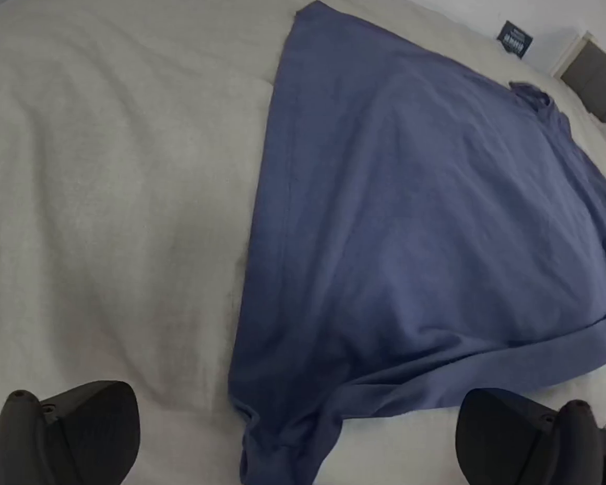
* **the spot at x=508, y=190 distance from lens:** 0.246 metres
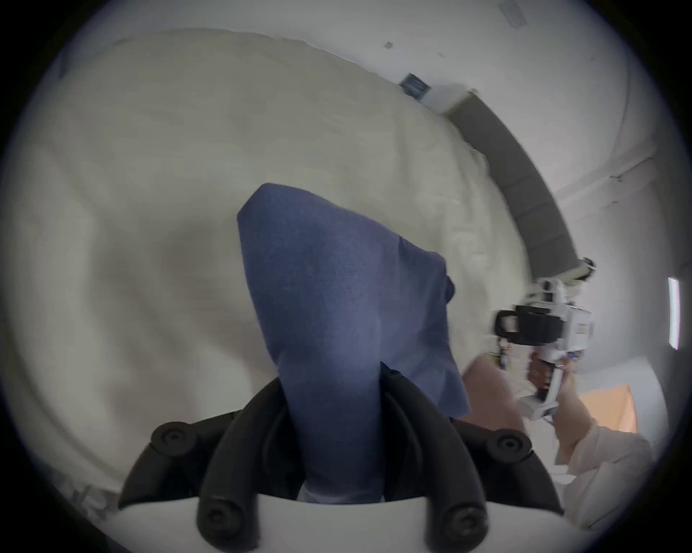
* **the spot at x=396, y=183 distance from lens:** 0.303 metres
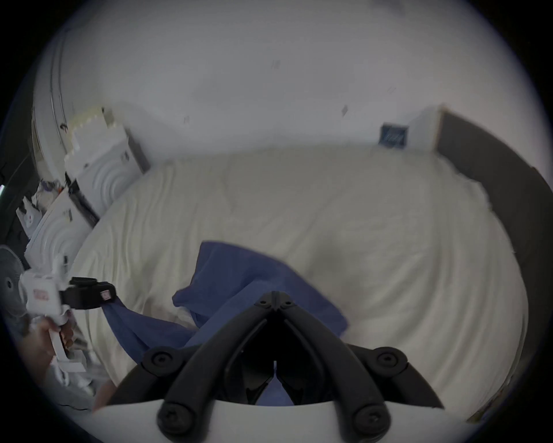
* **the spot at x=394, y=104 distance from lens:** 0.579 metres
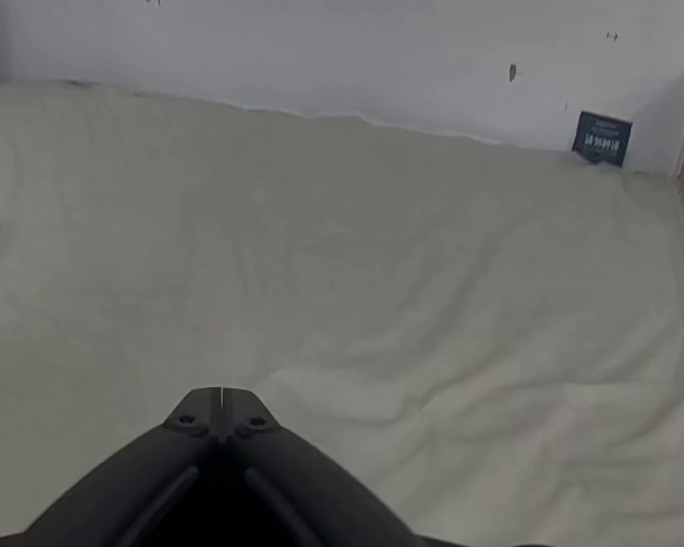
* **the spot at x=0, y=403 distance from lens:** 0.275 metres
